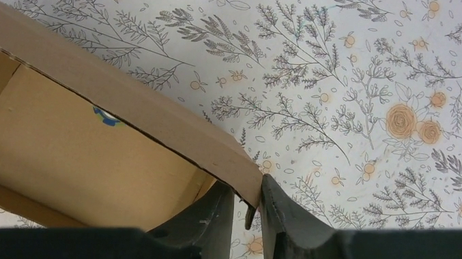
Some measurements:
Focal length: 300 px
For alignment with the box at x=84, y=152, what lateral step should the arm take?
left by 14.5 cm
Robot, how far forward along the gripper's axis is the box from your fingertips?
8.1 cm
